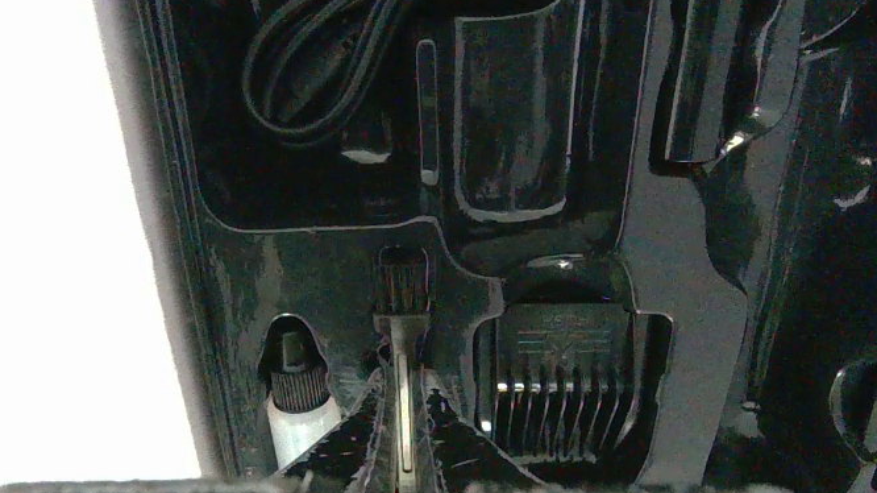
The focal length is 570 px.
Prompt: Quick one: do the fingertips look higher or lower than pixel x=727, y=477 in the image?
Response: higher

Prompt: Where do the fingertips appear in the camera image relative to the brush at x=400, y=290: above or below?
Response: below

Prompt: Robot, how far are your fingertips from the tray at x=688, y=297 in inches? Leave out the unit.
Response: 3.0

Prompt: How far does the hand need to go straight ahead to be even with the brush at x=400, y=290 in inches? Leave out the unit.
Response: 0.4

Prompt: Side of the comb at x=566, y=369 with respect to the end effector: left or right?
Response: right

